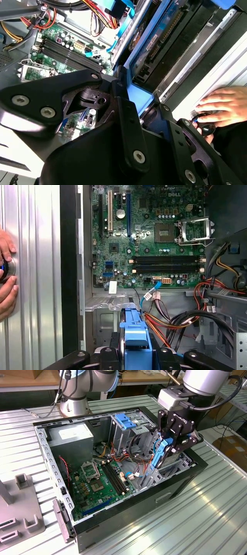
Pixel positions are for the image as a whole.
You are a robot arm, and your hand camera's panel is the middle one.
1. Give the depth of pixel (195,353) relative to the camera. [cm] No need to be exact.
11 centimeters
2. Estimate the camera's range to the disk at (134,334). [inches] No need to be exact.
5 inches
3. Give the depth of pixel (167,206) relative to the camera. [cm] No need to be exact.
34 centimeters
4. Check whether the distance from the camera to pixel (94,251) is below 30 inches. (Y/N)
Y
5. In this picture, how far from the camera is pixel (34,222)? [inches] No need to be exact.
14 inches
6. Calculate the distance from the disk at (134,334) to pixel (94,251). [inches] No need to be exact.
10 inches
